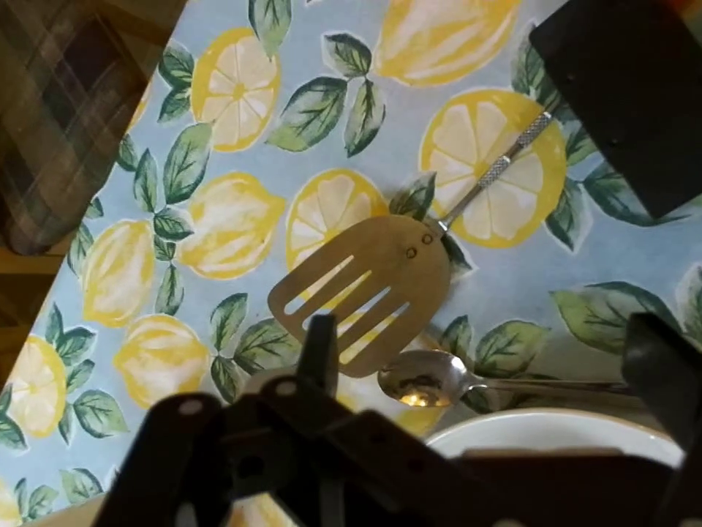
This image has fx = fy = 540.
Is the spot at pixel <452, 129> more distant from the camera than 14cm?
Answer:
yes
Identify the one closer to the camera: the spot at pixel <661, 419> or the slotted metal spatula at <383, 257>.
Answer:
spot at pixel <661, 419>
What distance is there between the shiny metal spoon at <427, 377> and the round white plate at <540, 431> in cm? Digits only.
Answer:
6
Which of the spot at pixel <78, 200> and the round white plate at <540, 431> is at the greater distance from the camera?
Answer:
spot at pixel <78, 200>
